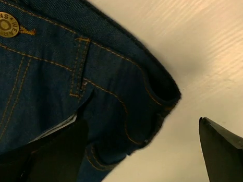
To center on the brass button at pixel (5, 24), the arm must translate left.
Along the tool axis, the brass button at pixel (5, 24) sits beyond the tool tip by 7.4 centimetres.
